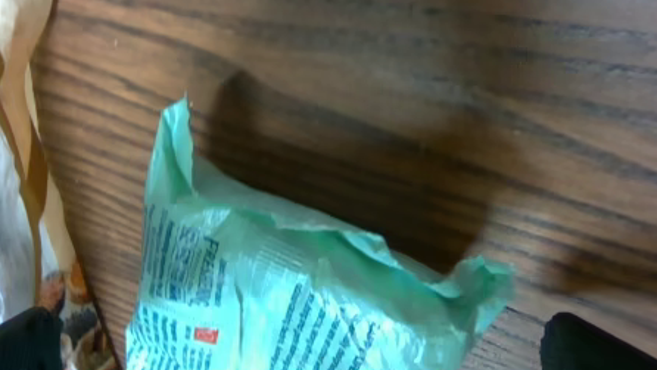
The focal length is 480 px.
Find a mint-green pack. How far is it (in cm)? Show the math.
Pixel: (299, 330)
Edges: (143, 262), (490, 321)
Apparent span = √((490 - 143)² + (321 - 262)²) = 352 px
Actual span ≈ 7.1 cm
Depth = focal length × actual span / apparent span = 480 × 7.1 / 352 = 9.7 cm
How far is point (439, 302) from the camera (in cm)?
8.5
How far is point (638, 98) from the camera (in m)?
0.089
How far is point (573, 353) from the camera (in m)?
0.084
